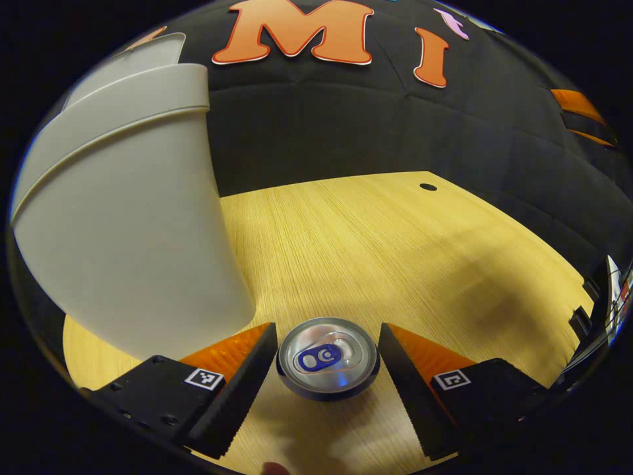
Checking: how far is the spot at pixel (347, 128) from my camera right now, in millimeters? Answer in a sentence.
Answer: The spot at pixel (347, 128) lies at roughly 496 mm from the camera.
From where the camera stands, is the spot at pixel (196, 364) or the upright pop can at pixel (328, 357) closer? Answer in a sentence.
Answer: The nearer to the camera, of the spot at pixel (196, 364) and the upright pop can at pixel (328, 357), is the spot at pixel (196, 364).
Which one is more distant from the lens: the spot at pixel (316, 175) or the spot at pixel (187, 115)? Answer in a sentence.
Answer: Of the spot at pixel (316, 175) and the spot at pixel (187, 115), the more distant from the viewpoint is the spot at pixel (316, 175).
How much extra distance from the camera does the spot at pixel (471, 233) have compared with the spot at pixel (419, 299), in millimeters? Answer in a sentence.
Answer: The depth offset of the spot at pixel (471, 233) relative to the spot at pixel (419, 299) is 121 mm.
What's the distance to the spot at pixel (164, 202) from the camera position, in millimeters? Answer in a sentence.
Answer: The estimated depth of the spot at pixel (164, 202) from the camera is 125 mm.
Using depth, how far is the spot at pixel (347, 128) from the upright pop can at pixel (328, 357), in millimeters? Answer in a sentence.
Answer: Going straight from the spot at pixel (347, 128) to the upright pop can at pixel (328, 357) covers 572 mm.
